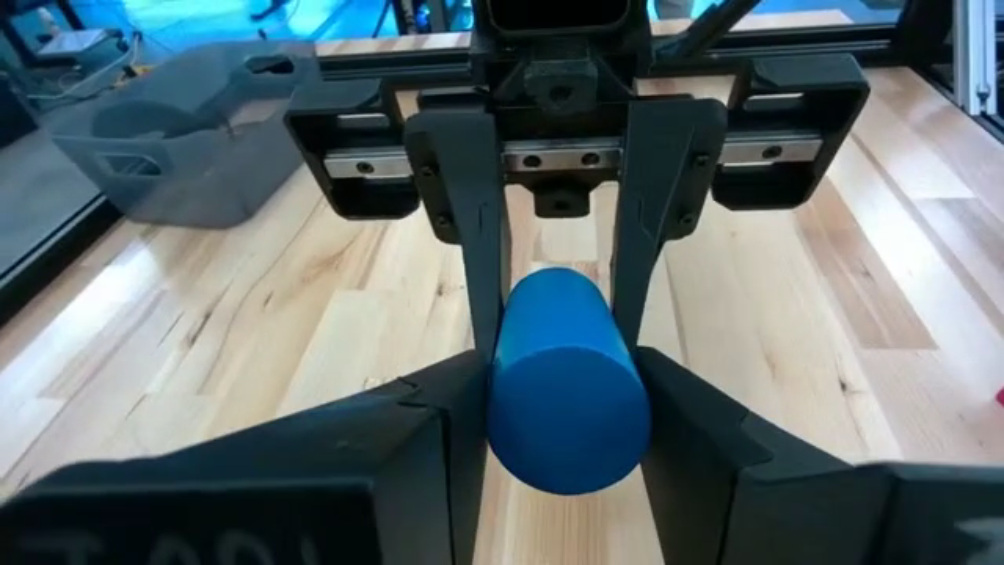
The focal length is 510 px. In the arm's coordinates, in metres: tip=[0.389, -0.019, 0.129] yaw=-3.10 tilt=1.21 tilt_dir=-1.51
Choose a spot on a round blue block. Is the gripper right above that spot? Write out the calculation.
Round blue block: pixel (570, 418)
Where the gripper would land: (554, 376)
Gap right in the image ≈ 0.001 m
Gap up in the image ≈ -0.018 m
Image right, in the arm's axes = (cos(yaw), sin(yaw)) = (cos(-3.10), sin(-3.10)) = (-0.999, -0.042)
Image up, in the arm's axes = (-sin(yaw), cos(yaw)) = (0.042, -0.999)
Move = gap right × image right + gap up × image up = 0.001 × (-0.999, -0.042) + (-0.018) × (0.042, -0.999) = (-0.002, 0.018) m
Goal = tip + move = (0.389, -0.019) + (-0.002, 0.018) = (0.387, -0.001) m
Length of the move = √((-0.002)² + 0.018²) = 0.018 m
Lined up (within 0.02 m)? 0.018 < 0.02, so yes
